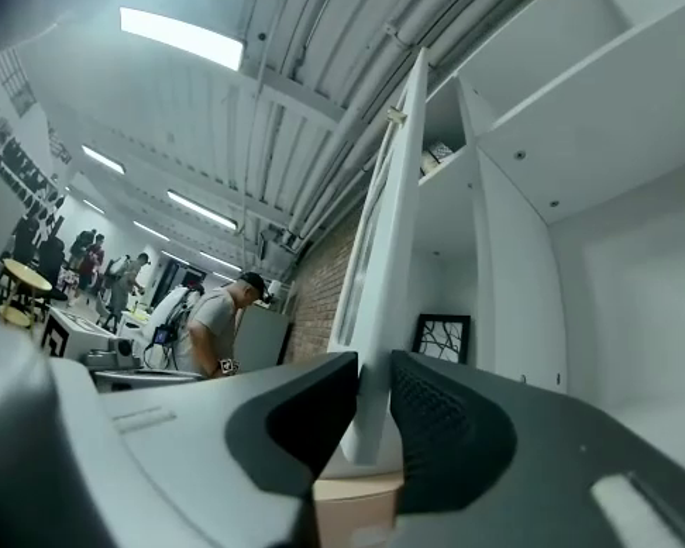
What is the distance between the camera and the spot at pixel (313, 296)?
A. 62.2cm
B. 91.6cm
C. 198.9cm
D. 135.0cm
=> C
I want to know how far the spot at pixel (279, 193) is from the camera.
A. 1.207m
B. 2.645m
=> B
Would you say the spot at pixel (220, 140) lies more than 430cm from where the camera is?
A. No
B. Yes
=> A
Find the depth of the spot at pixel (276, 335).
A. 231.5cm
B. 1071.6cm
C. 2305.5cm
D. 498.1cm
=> A
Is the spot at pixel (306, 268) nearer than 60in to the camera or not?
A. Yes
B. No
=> B
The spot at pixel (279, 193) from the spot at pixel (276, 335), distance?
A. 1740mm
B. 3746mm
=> A
